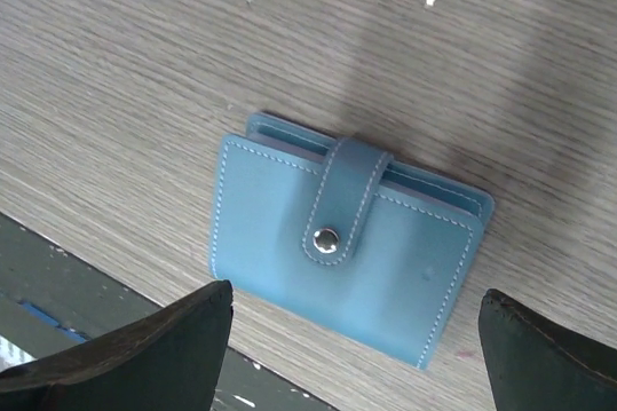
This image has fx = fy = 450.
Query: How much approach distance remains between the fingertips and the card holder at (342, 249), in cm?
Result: Roughly 2.5 cm.
